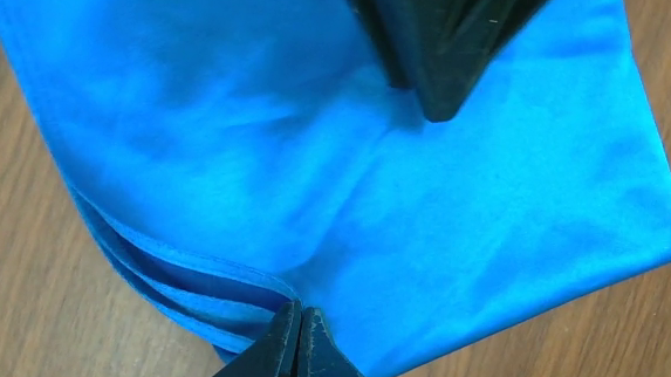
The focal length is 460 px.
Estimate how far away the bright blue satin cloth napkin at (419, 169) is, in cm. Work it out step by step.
Physical size ≈ 26.2 cm
Opposite edges: (60, 169), (668, 169)
Apparent size = 668 − 60 = 608 px
Distance = focal length × physical size ÷ apparent size = 460 × 26.2 ÷ 608 = 19.8 cm
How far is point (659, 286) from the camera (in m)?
0.216
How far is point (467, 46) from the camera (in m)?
0.146
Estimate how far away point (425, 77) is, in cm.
15.0
